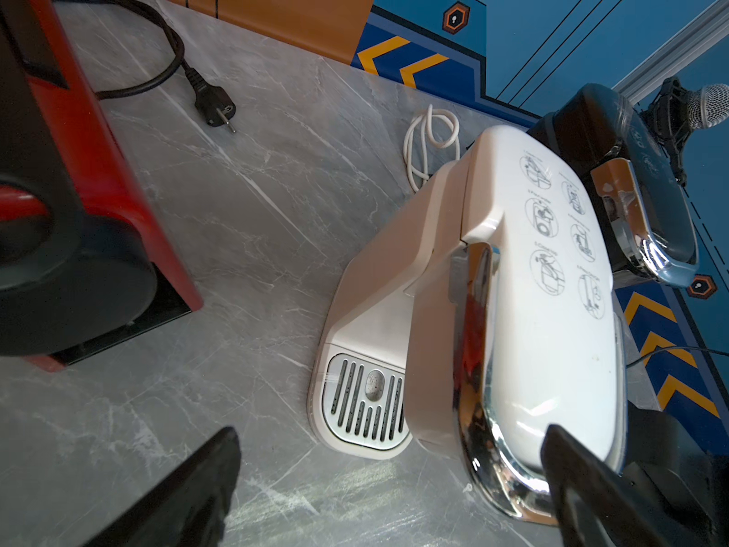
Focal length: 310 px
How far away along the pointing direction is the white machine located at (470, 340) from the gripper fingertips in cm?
3.9 cm.

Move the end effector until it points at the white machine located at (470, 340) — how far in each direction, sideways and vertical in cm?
Right 3.3 cm, then up 0.6 cm.

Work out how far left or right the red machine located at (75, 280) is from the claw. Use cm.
Left 11.9 cm.

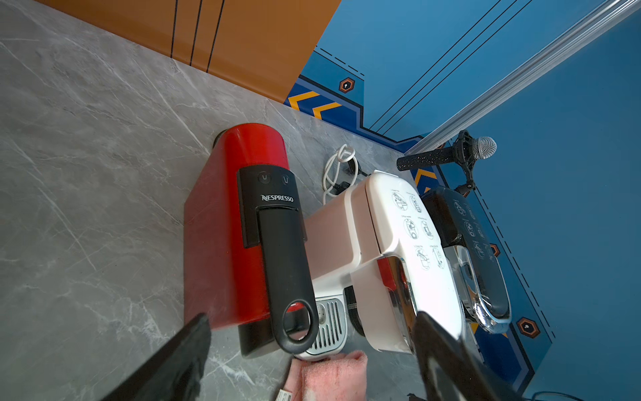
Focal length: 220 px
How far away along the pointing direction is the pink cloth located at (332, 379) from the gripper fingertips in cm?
11.7 cm.

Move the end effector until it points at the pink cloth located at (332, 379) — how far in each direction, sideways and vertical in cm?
Right 2.9 cm, then down 28.2 cm.

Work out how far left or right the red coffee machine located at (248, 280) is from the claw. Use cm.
Left 5.4 cm.

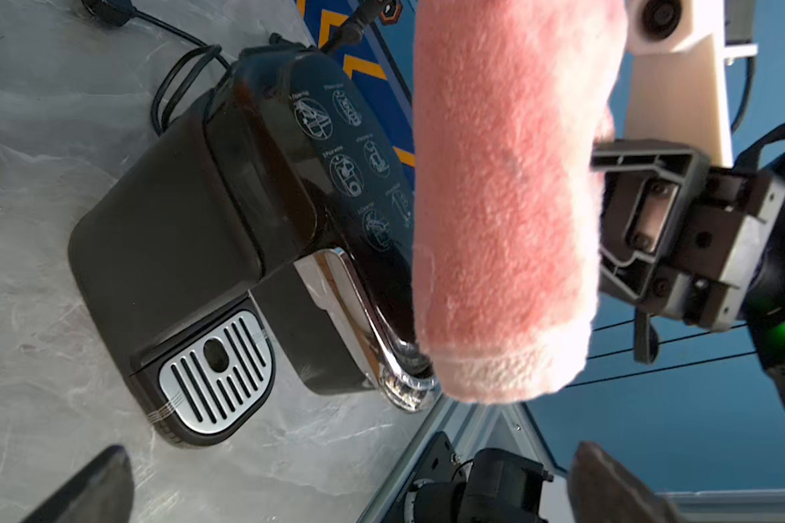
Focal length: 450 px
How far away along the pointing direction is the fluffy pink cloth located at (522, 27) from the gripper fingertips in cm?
7.3 cm.

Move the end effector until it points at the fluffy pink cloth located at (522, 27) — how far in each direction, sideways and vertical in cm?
Right 4.8 cm, then up 7.5 cm.

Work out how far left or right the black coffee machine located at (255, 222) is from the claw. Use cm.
Left 5.0 cm.

